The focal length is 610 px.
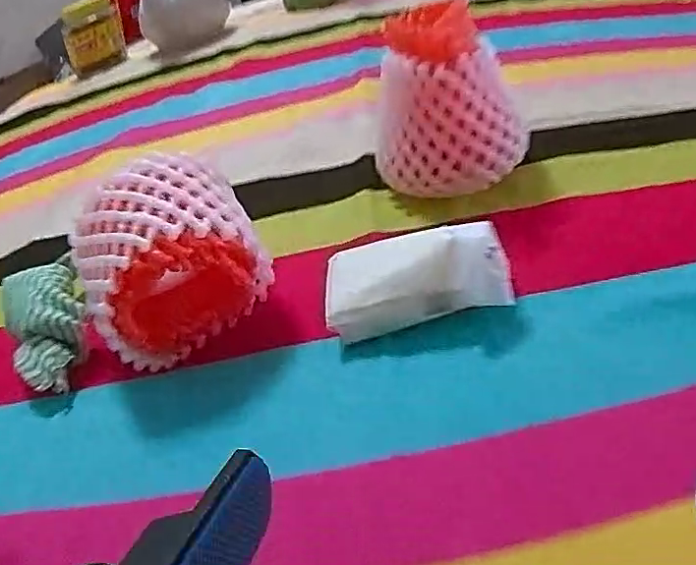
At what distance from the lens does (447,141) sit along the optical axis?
284 millimetres

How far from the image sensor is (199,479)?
0.671 feet

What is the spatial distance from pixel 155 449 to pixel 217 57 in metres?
0.56

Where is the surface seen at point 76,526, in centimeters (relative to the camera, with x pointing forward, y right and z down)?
(19.8, -10.6, 8.7)

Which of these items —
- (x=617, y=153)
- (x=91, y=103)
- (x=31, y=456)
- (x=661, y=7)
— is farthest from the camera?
(x=91, y=103)

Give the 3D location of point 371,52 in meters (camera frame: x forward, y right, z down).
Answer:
(0.548, 0.015, -0.217)

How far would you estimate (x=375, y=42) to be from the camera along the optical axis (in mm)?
576

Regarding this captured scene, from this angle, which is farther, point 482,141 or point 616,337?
point 482,141

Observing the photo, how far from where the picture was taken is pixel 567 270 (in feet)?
0.80

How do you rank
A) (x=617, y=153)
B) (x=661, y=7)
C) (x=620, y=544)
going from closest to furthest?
(x=620, y=544) < (x=617, y=153) < (x=661, y=7)

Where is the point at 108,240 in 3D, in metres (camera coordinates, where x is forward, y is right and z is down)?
(0.231, -0.097, -0.017)

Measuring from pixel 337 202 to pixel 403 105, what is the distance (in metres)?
0.07

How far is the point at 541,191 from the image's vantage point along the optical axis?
300 mm

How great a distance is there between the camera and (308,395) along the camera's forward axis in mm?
224

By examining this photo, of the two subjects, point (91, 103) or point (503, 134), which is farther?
point (91, 103)

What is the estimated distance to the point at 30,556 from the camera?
19.0 centimetres

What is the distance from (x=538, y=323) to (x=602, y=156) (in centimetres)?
14.4

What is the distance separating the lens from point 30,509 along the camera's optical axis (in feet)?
0.68

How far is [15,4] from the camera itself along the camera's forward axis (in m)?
3.23

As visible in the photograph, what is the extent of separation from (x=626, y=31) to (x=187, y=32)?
0.54 meters

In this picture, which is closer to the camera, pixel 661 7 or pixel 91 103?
pixel 661 7

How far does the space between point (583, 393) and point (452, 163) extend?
0.14m

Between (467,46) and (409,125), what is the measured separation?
0.157 feet
